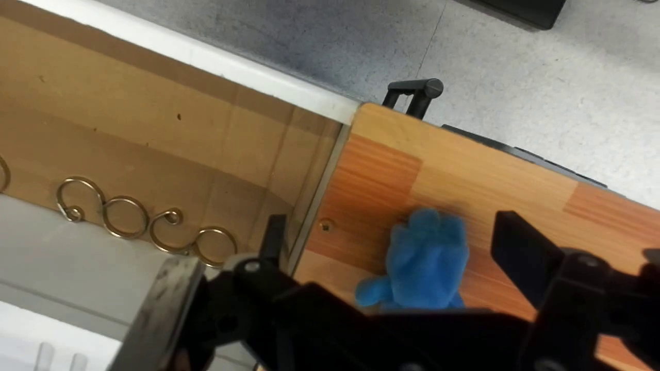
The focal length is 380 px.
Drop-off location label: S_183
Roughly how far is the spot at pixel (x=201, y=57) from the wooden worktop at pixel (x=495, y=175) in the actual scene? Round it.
16cm
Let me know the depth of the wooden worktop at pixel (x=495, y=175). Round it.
18cm
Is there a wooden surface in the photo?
Yes, there is.
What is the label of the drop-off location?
The drop-off location label is S_183.
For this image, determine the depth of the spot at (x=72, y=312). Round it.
22cm
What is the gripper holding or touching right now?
The gripper doesn't appear to be holding anything, though part of the view near its fingers is hidden.
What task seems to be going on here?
The robot seems to be reaching for the soft blue item, perhaps to pick it up.
